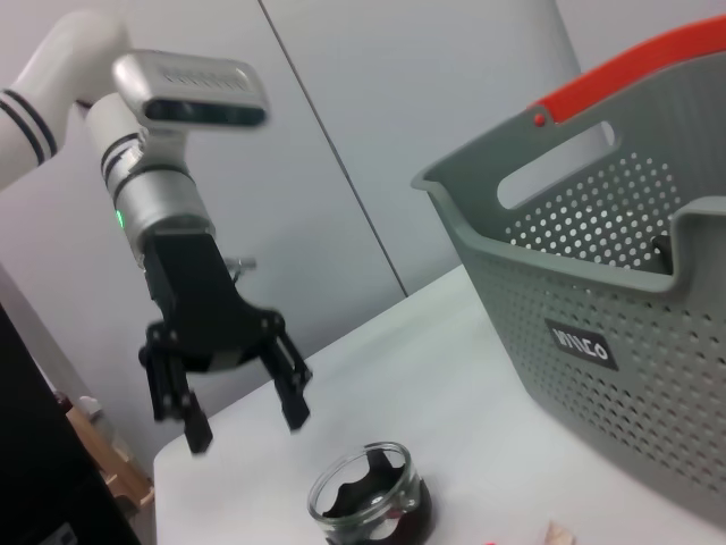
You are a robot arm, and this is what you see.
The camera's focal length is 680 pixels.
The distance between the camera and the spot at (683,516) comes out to 0.37 metres.
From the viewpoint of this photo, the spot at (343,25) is 0.83 metres away.
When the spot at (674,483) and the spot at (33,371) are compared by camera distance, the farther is the spot at (33,371).
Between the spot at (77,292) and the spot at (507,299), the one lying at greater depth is the spot at (77,292).
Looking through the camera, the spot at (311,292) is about 0.89 metres away.
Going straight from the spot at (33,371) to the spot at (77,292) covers 0.11 metres.
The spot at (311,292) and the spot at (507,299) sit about 0.49 metres from each other.
